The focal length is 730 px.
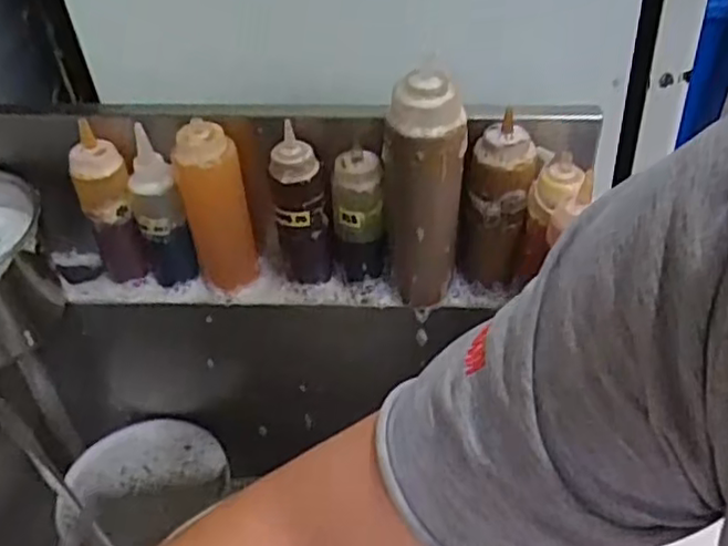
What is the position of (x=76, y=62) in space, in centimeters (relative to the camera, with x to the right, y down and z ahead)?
(-27.5, -20.2, 72.4)

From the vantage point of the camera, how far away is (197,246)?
71.3 cm

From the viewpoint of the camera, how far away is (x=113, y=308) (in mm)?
745

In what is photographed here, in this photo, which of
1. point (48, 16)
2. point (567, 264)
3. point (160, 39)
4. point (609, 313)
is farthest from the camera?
point (48, 16)

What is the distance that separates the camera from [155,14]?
24.00 inches

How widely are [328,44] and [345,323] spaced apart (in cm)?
27.5

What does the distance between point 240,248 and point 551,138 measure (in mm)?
314

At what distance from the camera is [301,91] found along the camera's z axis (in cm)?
71.7

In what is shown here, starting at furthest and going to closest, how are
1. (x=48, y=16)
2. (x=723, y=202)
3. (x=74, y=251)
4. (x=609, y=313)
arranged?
(x=74, y=251), (x=48, y=16), (x=609, y=313), (x=723, y=202)

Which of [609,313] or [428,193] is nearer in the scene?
[609,313]

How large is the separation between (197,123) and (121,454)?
396 mm

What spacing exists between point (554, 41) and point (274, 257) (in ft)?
1.194

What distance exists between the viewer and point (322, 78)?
69.3 centimetres

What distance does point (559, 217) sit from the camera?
1.956ft

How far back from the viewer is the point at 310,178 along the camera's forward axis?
0.654 m

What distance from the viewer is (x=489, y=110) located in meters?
0.660

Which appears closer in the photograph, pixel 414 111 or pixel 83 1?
pixel 414 111

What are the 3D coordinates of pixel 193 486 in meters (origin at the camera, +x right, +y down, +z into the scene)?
(-0.185, 0.232, 0.799)

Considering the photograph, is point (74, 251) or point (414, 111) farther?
point (74, 251)

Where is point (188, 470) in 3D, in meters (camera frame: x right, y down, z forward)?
(-0.192, 0.216, 0.809)

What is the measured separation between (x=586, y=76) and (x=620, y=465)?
2.317 feet

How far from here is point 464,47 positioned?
2.263 ft

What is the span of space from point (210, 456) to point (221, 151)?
362mm
